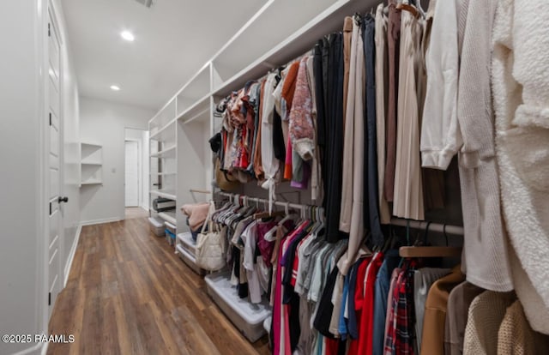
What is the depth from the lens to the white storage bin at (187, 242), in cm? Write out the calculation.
Edges: (187, 231), (187, 253)
True size across the line of sight ≈ 26.2 cm
Size in pixels = 253 − 231 = 22 px
Focal length ≈ 200 px
Depth = focal length × true size / size in pixels = 200 × 26.2 / 22 = 238.2 cm
